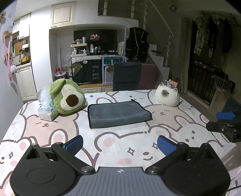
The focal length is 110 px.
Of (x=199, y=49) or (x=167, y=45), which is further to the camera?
(x=167, y=45)

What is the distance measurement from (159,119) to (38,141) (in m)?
0.58

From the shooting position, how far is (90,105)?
0.61 m

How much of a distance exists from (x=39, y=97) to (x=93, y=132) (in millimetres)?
320

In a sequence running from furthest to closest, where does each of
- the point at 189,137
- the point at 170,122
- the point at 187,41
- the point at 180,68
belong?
1. the point at 180,68
2. the point at 187,41
3. the point at 170,122
4. the point at 189,137

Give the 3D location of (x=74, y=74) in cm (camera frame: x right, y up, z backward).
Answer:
(-90.8, 72.8, -205.6)

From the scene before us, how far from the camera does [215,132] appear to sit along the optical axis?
46.1cm

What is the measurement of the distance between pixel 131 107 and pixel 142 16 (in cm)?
214.3

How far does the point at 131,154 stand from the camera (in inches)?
14.73

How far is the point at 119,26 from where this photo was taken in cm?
173.9

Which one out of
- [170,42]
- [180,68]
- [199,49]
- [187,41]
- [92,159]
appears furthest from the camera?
[180,68]

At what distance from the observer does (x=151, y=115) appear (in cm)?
57.9

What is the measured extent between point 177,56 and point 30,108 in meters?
3.42

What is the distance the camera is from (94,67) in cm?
208.4

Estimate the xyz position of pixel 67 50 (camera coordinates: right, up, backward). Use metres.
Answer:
(-1.164, 1.319, -2.022)

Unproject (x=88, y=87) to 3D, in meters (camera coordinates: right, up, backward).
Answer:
(-0.640, 0.450, -2.180)

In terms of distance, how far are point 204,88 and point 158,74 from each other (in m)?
1.33

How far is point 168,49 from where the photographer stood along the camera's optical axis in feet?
7.04

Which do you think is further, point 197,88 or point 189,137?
point 197,88

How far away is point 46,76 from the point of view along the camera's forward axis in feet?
5.87

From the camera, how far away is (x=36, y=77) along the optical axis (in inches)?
68.00

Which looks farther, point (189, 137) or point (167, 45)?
point (167, 45)

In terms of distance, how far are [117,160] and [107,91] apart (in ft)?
6.88
